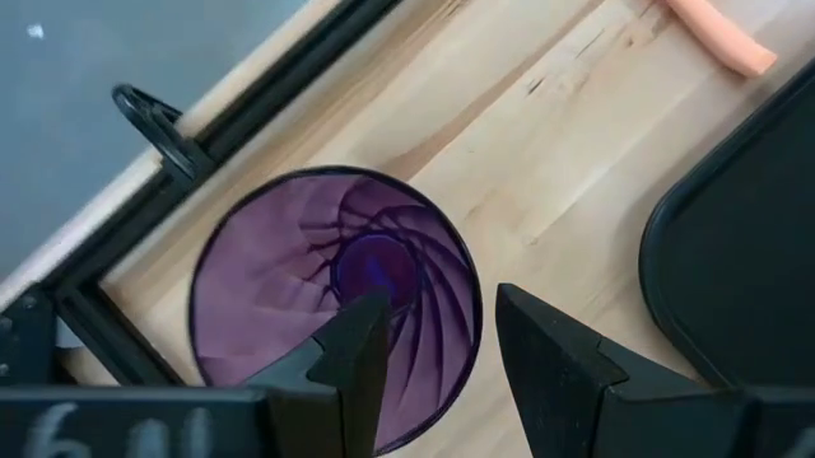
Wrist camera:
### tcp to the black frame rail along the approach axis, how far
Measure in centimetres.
14.3 cm

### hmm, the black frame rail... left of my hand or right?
left

